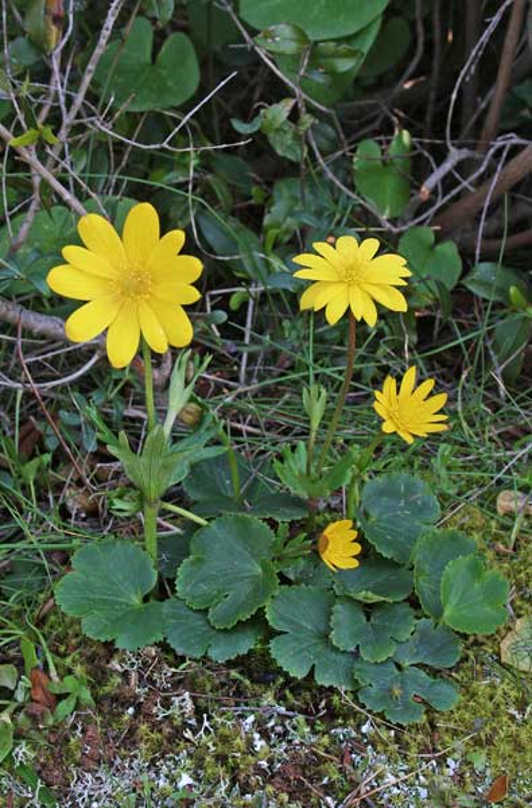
[INFO] closer to camera (the yellow petal at x=77, y=283 vs the green leaf at x=252, y=489): The yellow petal.
[INFO] the kidney-shaped leaf at x=229, y=570 width estimate: 0.04 m.
[INFO] gripper opening for the large yellow flower at x=128, y=284: 0.05 m.
[INFO] width across the yellow petal at x=77, y=283: 0.01 m.
[INFO] the plant rosette tip-to-tip length: 0.17 m.
[INFO] the yellow petal at x=77, y=283 actual length: 0.02 m.
[INFO] the plant rosette camera depth: 0.54 m.
